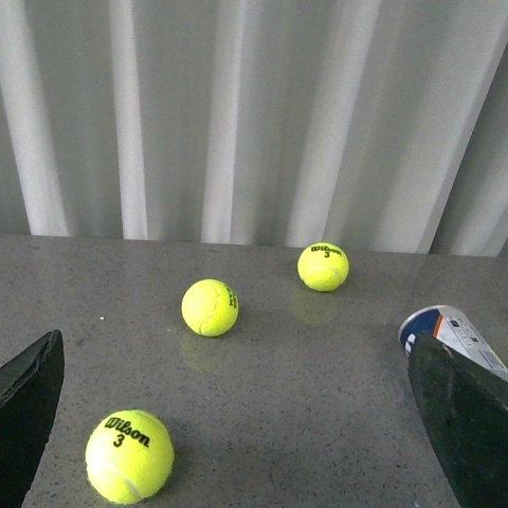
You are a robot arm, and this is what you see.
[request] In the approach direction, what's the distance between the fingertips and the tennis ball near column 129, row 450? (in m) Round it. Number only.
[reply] 0.12
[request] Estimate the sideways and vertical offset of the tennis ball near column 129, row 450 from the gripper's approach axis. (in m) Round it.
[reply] 0.06 to the left, 0.20 down
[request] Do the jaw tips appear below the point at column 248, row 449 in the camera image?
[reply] no
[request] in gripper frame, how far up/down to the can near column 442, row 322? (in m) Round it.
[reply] 0.20 down
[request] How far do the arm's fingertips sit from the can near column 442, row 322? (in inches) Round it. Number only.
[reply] 16
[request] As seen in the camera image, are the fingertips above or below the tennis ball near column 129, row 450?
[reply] above
